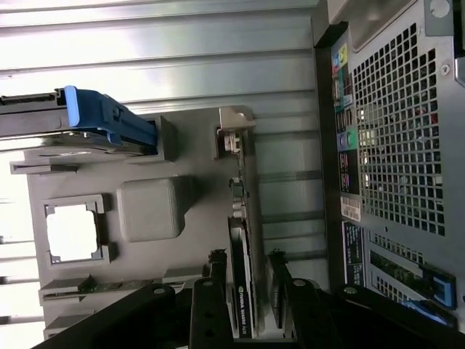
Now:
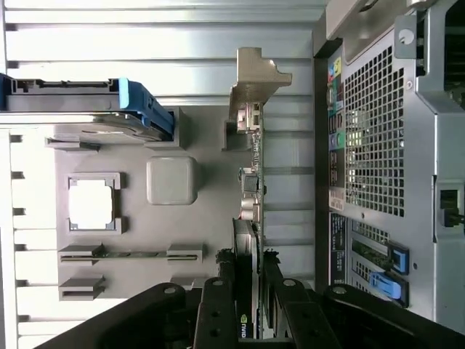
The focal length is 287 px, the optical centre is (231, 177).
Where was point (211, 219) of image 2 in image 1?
[210, 238]
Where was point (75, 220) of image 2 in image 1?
[56, 253]
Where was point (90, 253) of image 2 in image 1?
[76, 288]
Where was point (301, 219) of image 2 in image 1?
[309, 229]
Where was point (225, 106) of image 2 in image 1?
[215, 108]
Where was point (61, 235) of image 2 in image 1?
[43, 269]
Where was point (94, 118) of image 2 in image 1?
[43, 140]
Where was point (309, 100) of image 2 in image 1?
[312, 96]
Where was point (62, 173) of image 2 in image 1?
[37, 200]
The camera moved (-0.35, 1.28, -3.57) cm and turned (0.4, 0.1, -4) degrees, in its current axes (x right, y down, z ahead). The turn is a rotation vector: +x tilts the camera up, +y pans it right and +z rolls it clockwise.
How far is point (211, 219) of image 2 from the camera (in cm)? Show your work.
Same point in image 1: (210, 238)
Lens distortion: small
With the camera's turn undone = (210, 238) rotated by (-0.4, -0.1, 4) degrees = (205, 238)
Shift in y = 238 - 219 = 19 px
Pixels from centre = 238 - 177 = 61 px
Depth = (focal length * move down - pixels from centre * move ahead) / shift = (287 * 1.28 - 61 * (-3.57)) / 19 = (367.36 - (-217.77)) / 19 = 585.13 / 19 = 30.8 cm
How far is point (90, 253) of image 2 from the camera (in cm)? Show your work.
Same point in image 1: (76, 288)
Lens distortion: small
With the camera's turn undone = (76, 288) rotated by (-0.4, -0.1, 4) degrees = (67, 279)
Shift in y = 279 - 253 = 26 px
Pixels from centre = 279 - 177 = 102 px
Depth = (focal length * move down - pixels from centre * move ahead) / shift = (287 * 1.28 - 102 * (-3.57)) / 26 = (367.36 - (-364.14)) / 26 = 731.5 / 26 = 28.1 cm
